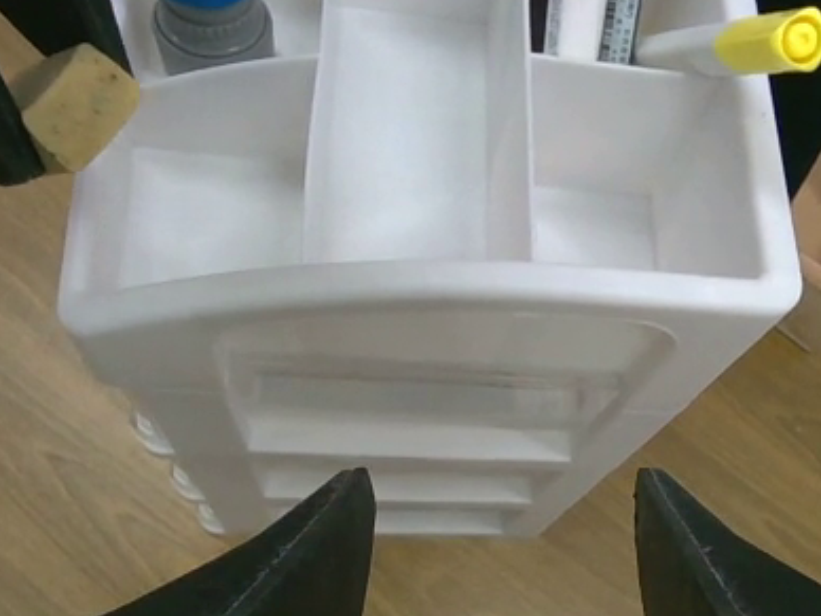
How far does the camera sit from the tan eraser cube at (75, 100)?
About 146 mm
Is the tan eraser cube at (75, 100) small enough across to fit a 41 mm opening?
Yes
